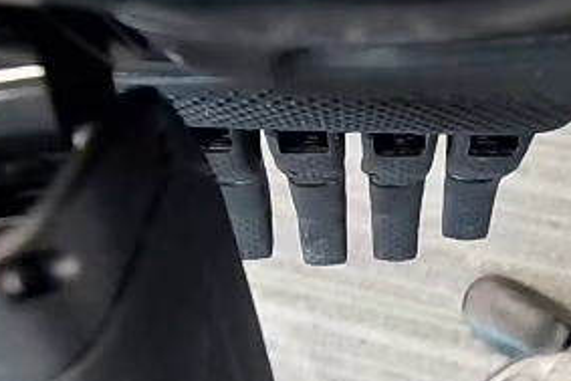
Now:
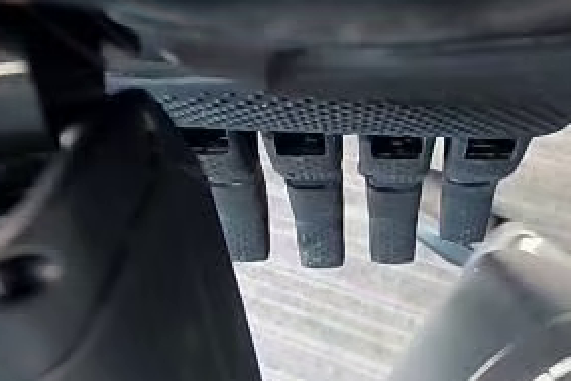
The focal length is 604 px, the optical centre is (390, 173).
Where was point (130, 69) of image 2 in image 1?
on the gripper
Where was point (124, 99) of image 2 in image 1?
on the gripper
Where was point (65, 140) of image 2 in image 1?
on the gripper
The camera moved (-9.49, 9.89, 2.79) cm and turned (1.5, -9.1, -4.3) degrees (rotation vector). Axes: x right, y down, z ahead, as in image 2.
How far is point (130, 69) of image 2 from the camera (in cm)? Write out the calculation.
In image 1: it moves with the camera, so can't triangulate
Depth by eye ≈ 6.6 cm
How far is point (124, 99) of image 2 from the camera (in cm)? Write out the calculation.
In image 1: it moves with the camera, so can't triangulate
Depth by eye ≈ 6.1 cm
